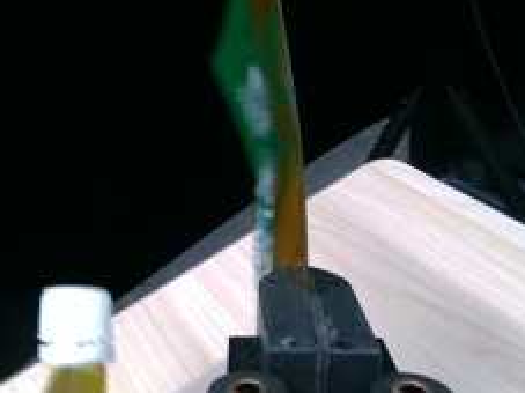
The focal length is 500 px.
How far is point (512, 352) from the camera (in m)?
0.32
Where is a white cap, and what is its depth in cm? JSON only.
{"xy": [75, 306], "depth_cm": 14.3}
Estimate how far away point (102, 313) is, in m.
0.15
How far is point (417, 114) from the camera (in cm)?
130.9
